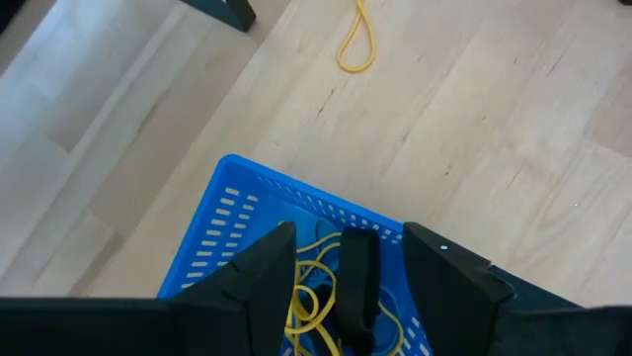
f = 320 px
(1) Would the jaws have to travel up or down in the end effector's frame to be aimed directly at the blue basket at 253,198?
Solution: For pointing at the blue basket at 253,198, the required vertical shift in the gripper's frame is down.
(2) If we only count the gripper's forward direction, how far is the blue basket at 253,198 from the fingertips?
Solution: For the fingertips to be even with the blue basket at 253,198, the arm must advance 11.0 cm.
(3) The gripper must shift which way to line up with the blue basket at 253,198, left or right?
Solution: To bring the tool in line with the blue basket at 253,198, nudge it left.
